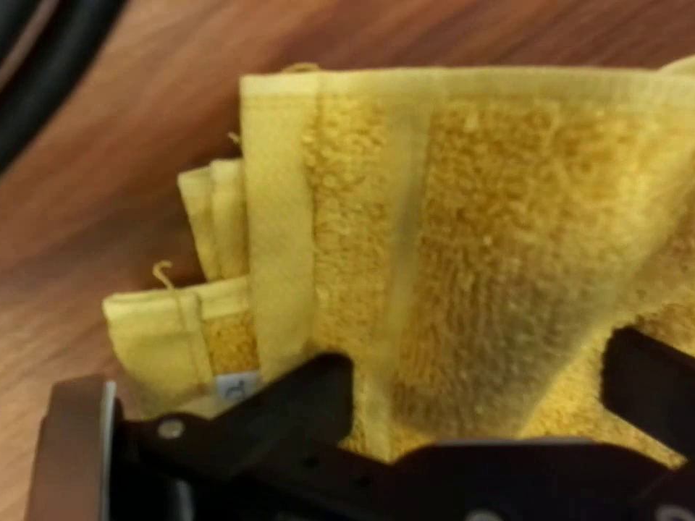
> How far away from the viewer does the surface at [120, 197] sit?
138 millimetres.
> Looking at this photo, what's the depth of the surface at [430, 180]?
119 millimetres.
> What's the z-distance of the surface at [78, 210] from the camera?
138 millimetres.
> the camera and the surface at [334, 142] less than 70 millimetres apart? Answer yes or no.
No.
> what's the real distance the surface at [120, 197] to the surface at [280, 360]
59 millimetres.
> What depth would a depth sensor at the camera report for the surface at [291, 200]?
125 millimetres.
